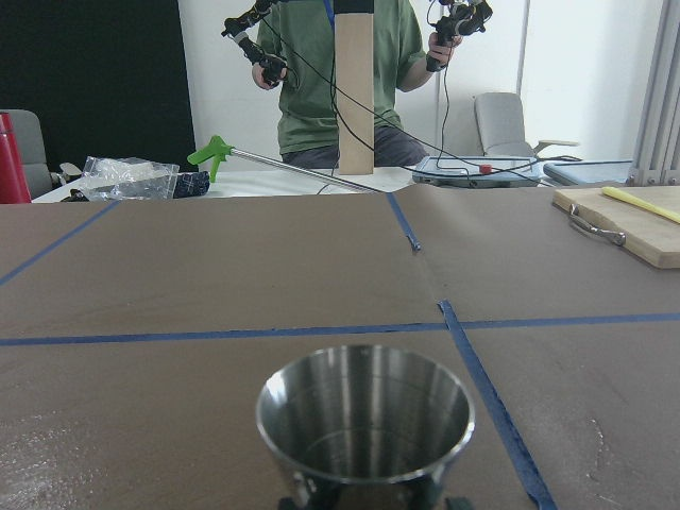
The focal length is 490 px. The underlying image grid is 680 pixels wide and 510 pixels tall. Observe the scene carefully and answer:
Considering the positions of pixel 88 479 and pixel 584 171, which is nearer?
pixel 88 479

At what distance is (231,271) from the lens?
0.475 meters

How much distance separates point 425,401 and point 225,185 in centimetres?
115.1

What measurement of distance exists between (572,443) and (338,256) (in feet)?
0.972

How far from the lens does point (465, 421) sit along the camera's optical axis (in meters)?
0.158

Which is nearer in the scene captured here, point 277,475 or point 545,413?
point 277,475

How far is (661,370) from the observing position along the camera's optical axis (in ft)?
1.019

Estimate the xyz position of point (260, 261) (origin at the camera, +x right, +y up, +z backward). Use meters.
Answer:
(-0.080, -0.004, -0.497)

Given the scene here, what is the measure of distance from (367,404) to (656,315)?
0.983 ft

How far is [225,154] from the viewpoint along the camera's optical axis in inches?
49.61

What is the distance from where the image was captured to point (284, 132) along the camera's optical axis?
1662mm

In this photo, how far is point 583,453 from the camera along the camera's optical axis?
248 millimetres

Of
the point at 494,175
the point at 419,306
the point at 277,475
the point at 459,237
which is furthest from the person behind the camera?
the point at 494,175

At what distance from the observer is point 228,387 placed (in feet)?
1.004

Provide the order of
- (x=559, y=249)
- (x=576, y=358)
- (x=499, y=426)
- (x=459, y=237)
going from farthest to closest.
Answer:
1. (x=459, y=237)
2. (x=559, y=249)
3. (x=576, y=358)
4. (x=499, y=426)

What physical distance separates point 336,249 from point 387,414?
1.153 feet

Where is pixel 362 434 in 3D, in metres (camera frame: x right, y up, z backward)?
(0.008, -0.065, -0.183)

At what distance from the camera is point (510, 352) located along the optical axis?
334 mm

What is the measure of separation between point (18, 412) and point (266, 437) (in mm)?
222

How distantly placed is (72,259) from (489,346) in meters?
0.425

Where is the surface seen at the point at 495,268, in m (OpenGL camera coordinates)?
(0.147, -0.010, -0.467)

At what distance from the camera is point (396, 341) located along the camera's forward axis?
1.151ft

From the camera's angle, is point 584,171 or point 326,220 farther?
point 584,171
